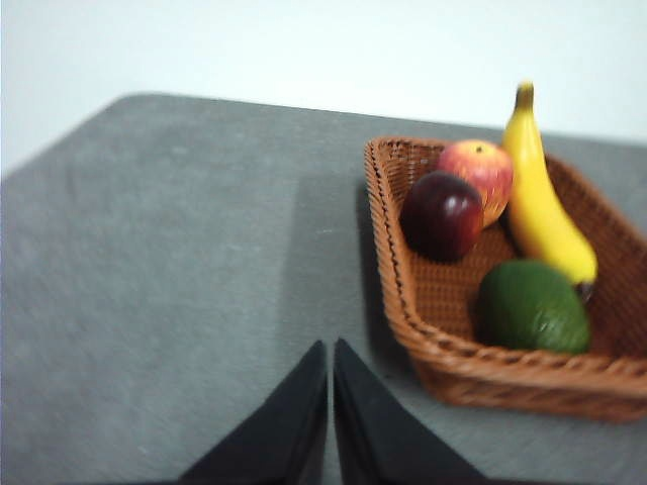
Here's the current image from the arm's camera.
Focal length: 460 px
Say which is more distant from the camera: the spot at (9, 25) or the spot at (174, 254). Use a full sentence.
Of the spot at (9, 25) and the spot at (174, 254), the one sitting further away is the spot at (9, 25).

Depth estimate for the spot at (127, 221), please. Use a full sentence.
The photo places the spot at (127, 221) at a depth of 14.8 inches.

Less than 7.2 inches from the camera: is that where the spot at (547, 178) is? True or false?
false

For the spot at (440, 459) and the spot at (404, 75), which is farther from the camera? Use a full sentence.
As for the spot at (440, 459) and the spot at (404, 75), the farther away is the spot at (404, 75).

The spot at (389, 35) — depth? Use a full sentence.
In this image, the depth of the spot at (389, 35) is roughly 25.1 inches.

